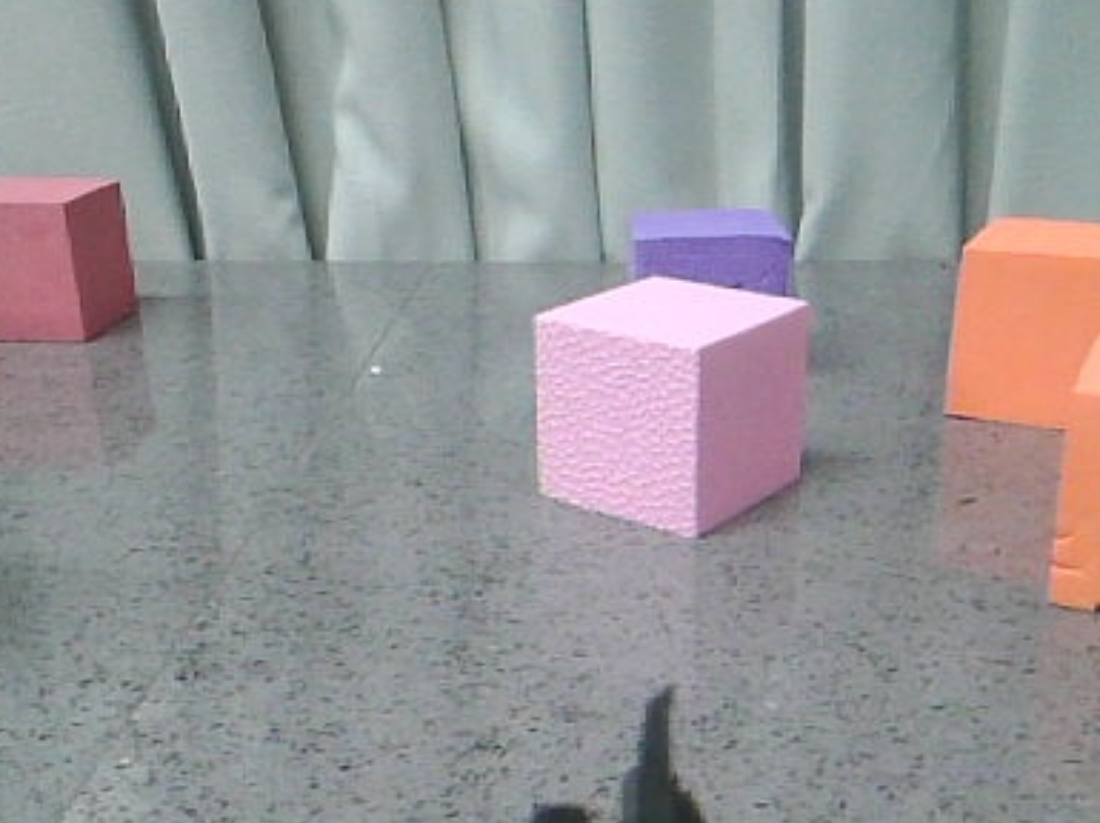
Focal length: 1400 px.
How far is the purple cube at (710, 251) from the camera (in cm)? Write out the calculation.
Real size: about 5.9 cm
Endpoints: (635, 251), (790, 251)
Apparent size = 790 - 635 = 155 px
Distance = focal length * real size / apparent size = 1400 * 5.9 / 155 = 53.3 cm
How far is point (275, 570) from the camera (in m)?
0.399
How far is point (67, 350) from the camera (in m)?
0.611
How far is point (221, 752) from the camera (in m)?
0.313
